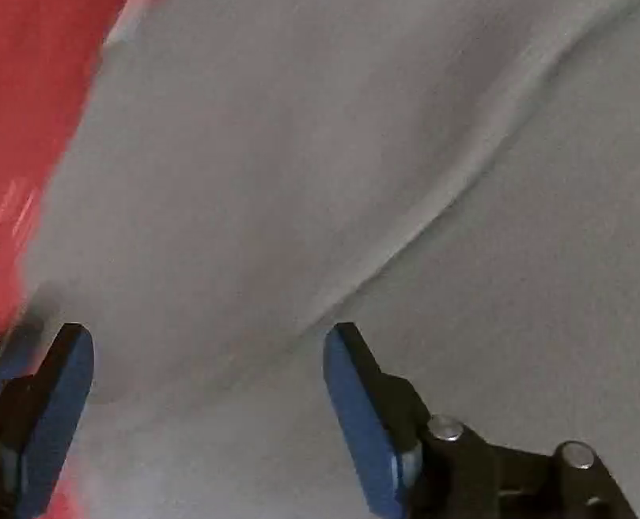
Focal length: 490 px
viewer distance to point (593, 198):
4.3 inches
range delta point (138, 317) minus point (351, 517):
3.2 inches
point (352, 514) depth from viewpoint:
6.1 inches
point (482, 162) depth:
5.1 inches
point (371, 217) distance to camera:
6.0 inches
point (569, 225) range from camera:
4.5 inches
